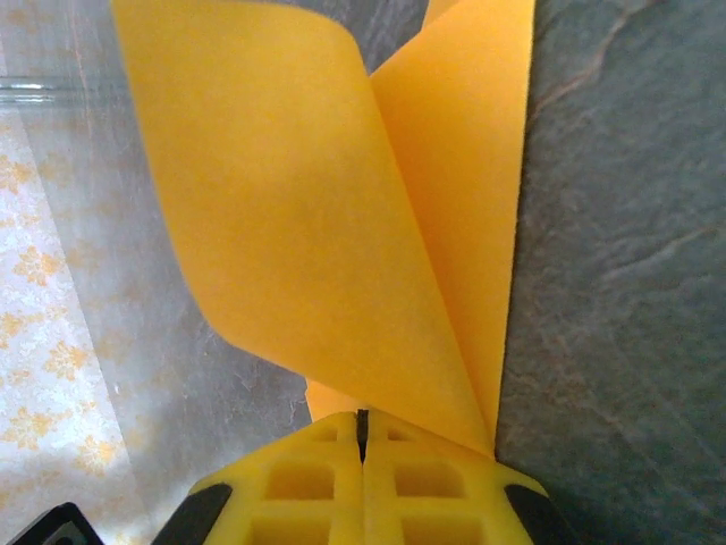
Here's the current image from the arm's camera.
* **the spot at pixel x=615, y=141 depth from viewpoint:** 4.6cm.
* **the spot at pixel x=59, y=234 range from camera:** 56.3cm.
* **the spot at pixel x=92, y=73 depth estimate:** 21.7cm.
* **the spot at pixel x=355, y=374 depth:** 8.4cm.
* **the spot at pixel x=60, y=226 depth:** 54.0cm.
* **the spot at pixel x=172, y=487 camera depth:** 34.7cm.
